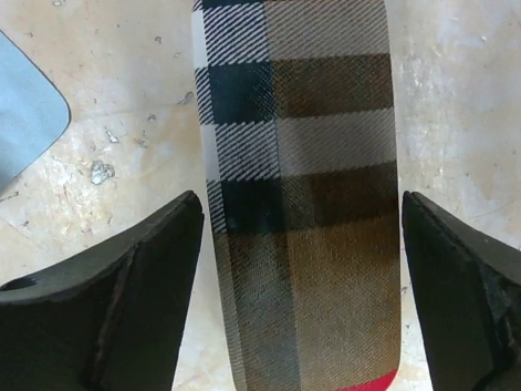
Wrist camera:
the light blue cloth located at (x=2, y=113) along-axis offset from the jaw tips ... 26 mm
the plaid case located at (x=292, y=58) distance along gripper axis ... 17 mm
lateral gap from the gripper to the plaid case ... Left: 3 mm
